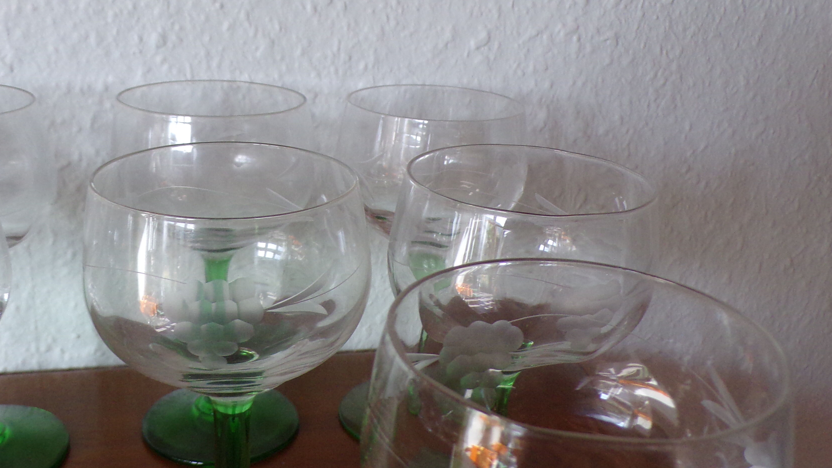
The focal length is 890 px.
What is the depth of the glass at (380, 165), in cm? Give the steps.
Edge pixels: (519, 104), (342, 423)
Physical span ≈ 14.8 cm
Apparent span = √((519 - 342)² + (423 - 104)²) = 365 px
Depth = focal length × physical span / apparent span = 890 × 14.8 / 365 = 36.1 cm
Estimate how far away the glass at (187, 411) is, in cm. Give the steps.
Edge pixels: (206, 79), (206, 467)
Physical span ≈ 15.2 cm
Apparent span = 467 - 79 = 388 px
Depth = focal length × physical span / apparent span = 890 × 15.2 / 388 = 34.9 cm
